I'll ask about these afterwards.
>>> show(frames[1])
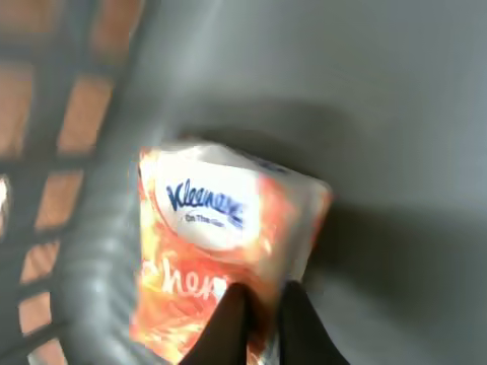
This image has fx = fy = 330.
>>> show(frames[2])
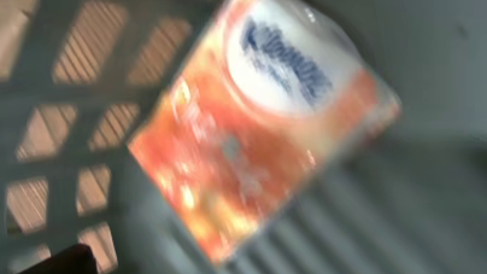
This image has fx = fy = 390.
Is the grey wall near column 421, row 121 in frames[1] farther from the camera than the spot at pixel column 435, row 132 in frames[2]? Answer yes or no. no
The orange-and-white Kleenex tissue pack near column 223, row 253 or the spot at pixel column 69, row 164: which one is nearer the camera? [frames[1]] the orange-and-white Kleenex tissue pack near column 223, row 253
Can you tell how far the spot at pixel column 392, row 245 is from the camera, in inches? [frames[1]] 3.6 in
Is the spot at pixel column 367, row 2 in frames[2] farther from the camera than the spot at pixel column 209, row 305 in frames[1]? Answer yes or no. yes
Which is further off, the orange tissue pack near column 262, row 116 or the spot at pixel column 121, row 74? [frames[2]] the spot at pixel column 121, row 74
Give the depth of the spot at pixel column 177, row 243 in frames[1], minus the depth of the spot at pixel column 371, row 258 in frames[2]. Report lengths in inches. -1.5 in
